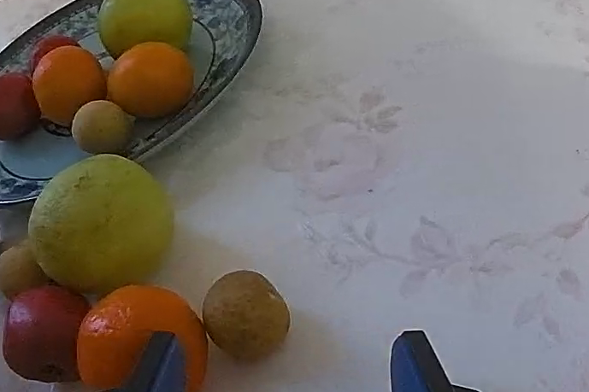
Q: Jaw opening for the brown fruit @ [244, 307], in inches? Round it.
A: Maybe 1 in.
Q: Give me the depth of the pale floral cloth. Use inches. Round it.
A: The depth is 7 in.
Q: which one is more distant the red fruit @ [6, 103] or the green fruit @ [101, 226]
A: That would be the red fruit.
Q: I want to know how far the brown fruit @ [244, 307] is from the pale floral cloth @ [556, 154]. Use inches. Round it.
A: My estimate is 5 in.
